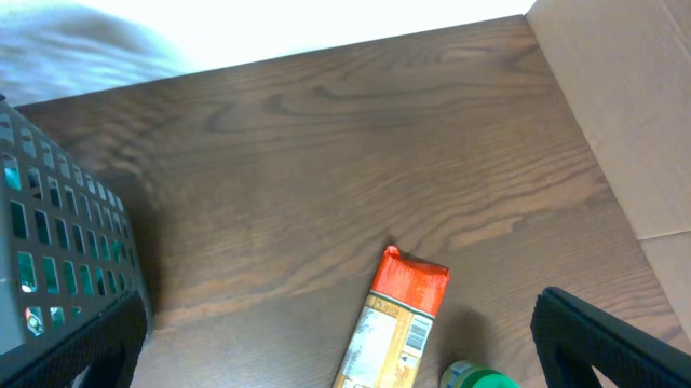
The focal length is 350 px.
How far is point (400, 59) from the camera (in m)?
0.56
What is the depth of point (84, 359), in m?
0.07
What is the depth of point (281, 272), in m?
0.45
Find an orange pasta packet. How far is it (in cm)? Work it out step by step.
Pixel: (380, 364)
Endpoints: (360, 315), (426, 340)
Span in pixels = sqrt((426 - 360)^2 + (340 - 315)^2) = 71 px
Real span ≈ 8.4 cm
Depth = focal length * real span / span in pixels = 350 * 8.4 / 71 = 41.4 cm
